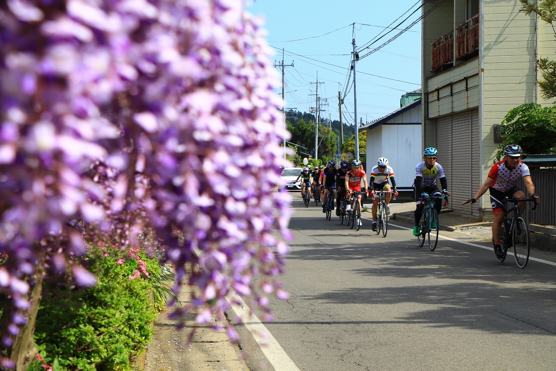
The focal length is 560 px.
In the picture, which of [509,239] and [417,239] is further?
[417,239]

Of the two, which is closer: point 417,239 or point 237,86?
point 237,86

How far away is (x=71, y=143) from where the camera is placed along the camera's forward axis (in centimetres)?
104

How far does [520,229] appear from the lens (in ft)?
33.0

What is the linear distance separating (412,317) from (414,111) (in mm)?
31424

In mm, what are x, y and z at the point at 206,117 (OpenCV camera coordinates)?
(-162, -154, 1279)

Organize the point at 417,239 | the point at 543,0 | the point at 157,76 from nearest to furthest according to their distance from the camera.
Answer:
the point at 157,76 < the point at 543,0 < the point at 417,239

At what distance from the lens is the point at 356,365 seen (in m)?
5.07

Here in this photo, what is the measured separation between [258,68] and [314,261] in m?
9.51

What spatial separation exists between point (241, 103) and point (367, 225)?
56.6 ft

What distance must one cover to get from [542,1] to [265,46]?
12.1 meters

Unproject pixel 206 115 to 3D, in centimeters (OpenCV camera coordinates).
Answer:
(-16, -16, 128)

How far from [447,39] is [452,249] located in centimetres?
1233

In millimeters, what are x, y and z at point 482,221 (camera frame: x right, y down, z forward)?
(6233, 1090, 17209)

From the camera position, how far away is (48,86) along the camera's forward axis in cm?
103

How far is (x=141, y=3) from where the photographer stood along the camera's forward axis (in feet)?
3.74

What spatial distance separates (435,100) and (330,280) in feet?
49.3

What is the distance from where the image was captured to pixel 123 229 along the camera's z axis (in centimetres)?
234

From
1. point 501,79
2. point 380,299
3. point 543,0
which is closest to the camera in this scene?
point 380,299

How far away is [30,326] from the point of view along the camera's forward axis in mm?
2472

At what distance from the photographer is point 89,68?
103 cm

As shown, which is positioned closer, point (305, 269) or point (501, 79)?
point (305, 269)

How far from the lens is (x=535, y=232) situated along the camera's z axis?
12.6m
